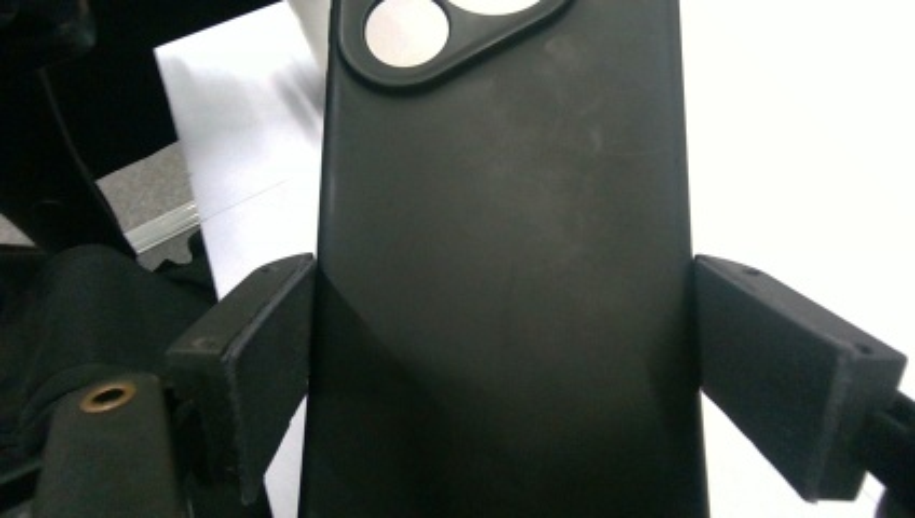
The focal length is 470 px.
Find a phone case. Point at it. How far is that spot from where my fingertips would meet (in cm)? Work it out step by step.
Where the fingertips would meet: at (493, 285), depth ≈ 11.2 cm
Phone case: at (501, 270), depth ≈ 8.0 cm
Ahead = object depth - fingertip depth = 8.0 - 11.2 = -3.2 cm
Right of the fingertips ≈ -0.1 cm
Down from the fingertips ≈ -0.4 cm
Straight-line distance = sqrt(ahead^2 + right^2 + down^2) = sqrt((-3.2)^2 + (-0.1)^2 + (-0.4)^2) = 3.2 cm
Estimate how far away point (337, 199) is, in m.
0.08
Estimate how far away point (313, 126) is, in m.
0.34
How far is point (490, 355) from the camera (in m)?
0.08
